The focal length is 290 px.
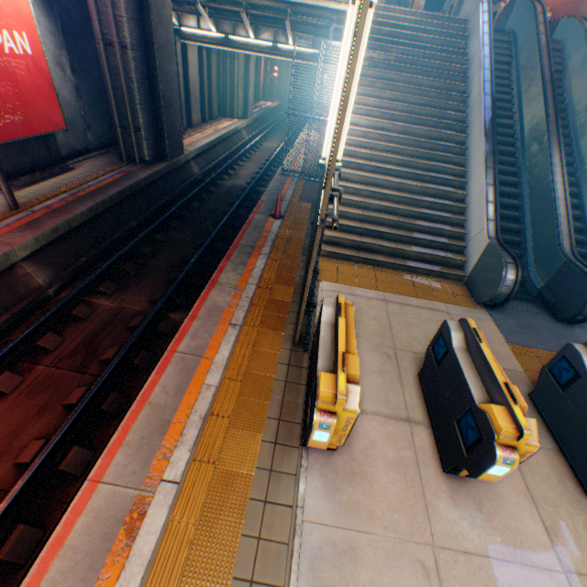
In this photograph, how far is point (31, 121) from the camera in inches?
339

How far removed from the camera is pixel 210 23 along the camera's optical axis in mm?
13117

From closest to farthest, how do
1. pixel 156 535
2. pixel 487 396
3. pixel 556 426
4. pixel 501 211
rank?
pixel 156 535 < pixel 487 396 < pixel 556 426 < pixel 501 211

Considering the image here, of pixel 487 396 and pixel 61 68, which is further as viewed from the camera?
pixel 61 68

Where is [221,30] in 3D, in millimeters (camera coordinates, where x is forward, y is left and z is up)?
(13953, 3423, 12492)

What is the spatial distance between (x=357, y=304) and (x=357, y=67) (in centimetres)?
432

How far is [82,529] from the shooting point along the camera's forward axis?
308cm

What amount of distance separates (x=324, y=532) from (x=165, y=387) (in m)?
2.87

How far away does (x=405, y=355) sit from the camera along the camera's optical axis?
18.5ft

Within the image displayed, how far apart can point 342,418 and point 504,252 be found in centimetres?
629

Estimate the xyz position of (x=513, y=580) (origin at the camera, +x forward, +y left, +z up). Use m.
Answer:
(3.21, -2.40, -3.13)

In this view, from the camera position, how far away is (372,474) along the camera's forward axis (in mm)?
3859

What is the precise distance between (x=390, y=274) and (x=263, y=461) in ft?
18.7

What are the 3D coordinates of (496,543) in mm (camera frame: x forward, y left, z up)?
(3449, -2388, -2937)

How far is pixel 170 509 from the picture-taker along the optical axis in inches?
130

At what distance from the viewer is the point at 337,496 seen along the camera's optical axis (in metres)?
3.61

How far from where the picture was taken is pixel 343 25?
13.0 metres

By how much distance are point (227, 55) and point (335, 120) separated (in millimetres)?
22432

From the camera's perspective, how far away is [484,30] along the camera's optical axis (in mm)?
9906

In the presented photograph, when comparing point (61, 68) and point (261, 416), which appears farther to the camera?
point (61, 68)

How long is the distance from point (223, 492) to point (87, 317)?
557cm

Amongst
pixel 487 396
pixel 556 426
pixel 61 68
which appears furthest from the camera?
pixel 61 68

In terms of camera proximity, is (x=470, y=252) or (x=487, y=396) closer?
(x=487, y=396)
